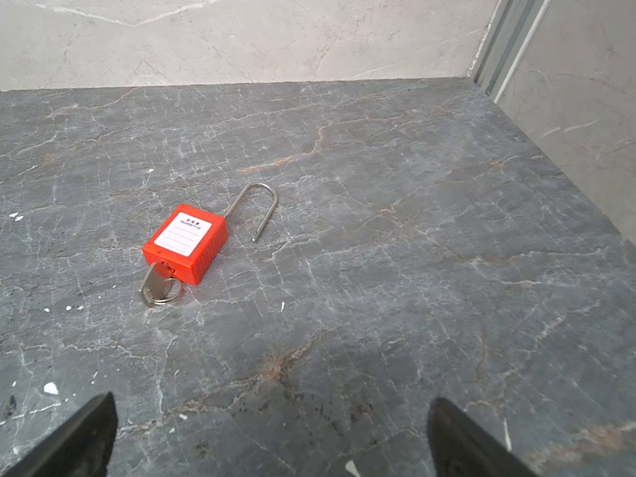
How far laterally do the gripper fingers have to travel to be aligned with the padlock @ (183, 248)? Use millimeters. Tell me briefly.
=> It's 56mm left.
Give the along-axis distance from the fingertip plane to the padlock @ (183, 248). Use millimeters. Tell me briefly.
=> 120mm from the fingertips.
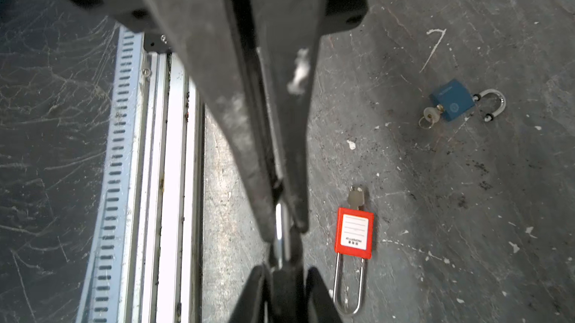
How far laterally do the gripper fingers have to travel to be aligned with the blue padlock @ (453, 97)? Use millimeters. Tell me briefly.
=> It's 204mm right.
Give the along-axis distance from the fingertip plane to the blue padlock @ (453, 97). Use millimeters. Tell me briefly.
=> 225mm from the fingertips.
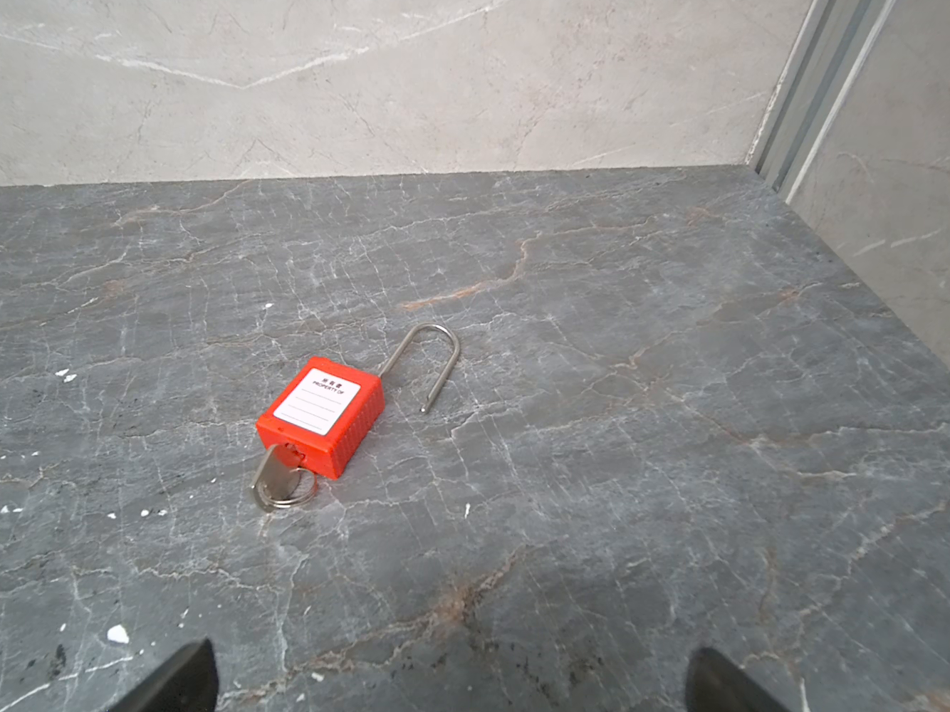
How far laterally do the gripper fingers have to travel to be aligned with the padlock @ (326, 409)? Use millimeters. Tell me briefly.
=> It's 53mm left.
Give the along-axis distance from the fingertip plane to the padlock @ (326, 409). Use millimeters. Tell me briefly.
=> 127mm from the fingertips.
